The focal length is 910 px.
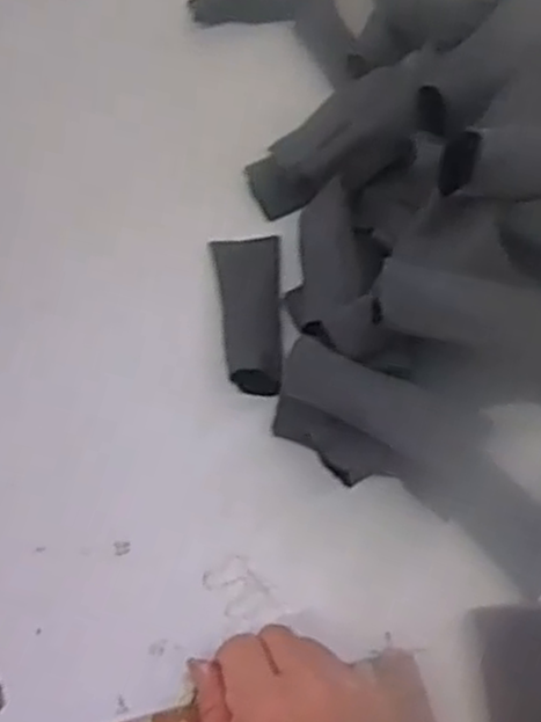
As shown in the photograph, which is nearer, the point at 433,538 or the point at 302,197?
the point at 433,538

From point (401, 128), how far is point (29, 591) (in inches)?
13.49

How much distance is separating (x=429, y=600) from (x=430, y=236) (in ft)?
0.639

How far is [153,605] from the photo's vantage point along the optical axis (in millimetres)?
470

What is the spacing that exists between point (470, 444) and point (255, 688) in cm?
17.8

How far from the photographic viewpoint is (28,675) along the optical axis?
45.2cm

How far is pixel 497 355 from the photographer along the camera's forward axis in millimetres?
499

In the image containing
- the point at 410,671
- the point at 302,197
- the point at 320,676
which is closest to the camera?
the point at 320,676

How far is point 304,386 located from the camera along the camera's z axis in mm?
469

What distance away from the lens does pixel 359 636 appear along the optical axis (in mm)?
457

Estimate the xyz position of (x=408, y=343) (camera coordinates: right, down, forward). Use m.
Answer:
(0.074, -0.009, 0.500)

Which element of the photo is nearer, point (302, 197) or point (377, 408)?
point (377, 408)

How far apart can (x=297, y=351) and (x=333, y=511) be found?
3.70 inches

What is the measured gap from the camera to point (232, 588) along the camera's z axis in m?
0.476

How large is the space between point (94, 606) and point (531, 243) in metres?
0.305

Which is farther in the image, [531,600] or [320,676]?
[531,600]

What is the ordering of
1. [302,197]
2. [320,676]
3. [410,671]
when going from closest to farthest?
[320,676]
[410,671]
[302,197]

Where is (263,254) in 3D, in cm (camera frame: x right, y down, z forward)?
(-0.5, -6.7, 57.6)

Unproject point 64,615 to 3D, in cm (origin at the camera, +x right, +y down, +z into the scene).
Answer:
(-10.9, 13.4, 46.7)

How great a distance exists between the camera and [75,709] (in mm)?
443

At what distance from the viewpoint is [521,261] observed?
1.653 feet

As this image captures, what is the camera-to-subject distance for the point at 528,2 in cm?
58.6

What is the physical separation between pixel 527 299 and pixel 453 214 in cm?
6.2
